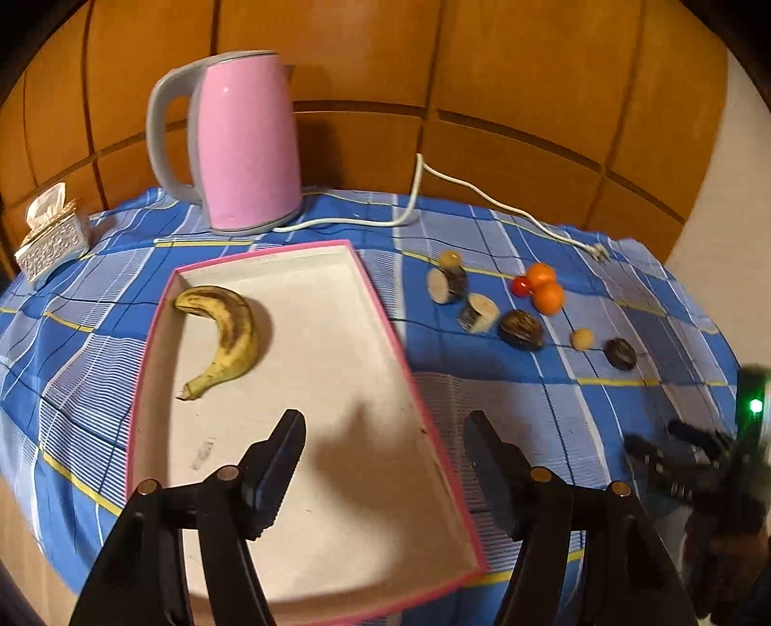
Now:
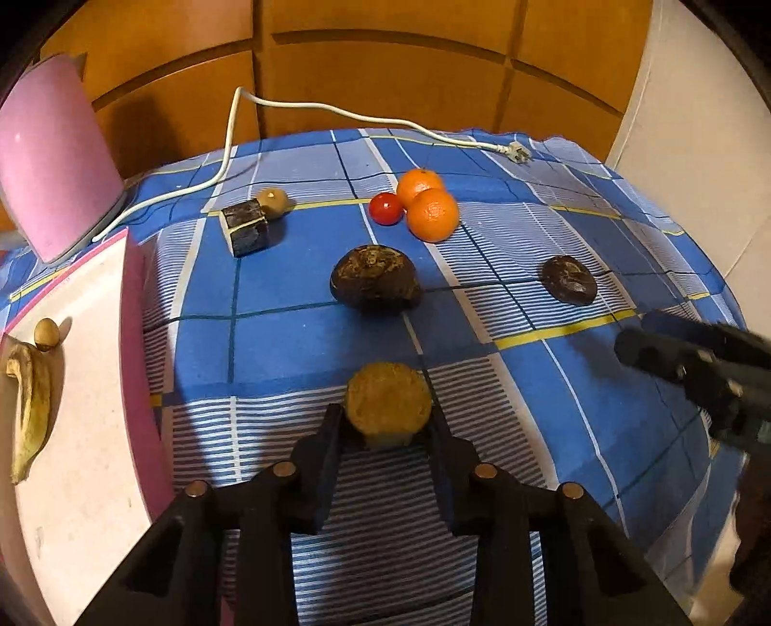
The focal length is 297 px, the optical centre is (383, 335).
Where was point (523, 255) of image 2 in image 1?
[595, 333]
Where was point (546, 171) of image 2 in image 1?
[617, 271]
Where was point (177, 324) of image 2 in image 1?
[403, 323]
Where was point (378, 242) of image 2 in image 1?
[518, 307]
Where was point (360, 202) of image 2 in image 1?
[502, 276]
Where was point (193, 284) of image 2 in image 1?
[406, 300]
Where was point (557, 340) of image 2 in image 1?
[609, 387]
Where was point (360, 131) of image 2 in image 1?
[492, 213]
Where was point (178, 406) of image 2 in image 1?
[414, 373]
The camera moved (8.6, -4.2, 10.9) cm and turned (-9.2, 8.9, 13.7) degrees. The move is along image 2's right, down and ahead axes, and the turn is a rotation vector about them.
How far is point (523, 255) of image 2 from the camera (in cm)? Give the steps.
Same point in image 1: (595, 333)
Lens distortion: too large to triangulate
Depth by eye ≈ 21.4 cm
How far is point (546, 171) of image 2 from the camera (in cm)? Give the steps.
Same point in image 1: (617, 271)
Lens distortion: too large to triangulate
Depth by eye ≈ 34.3 cm
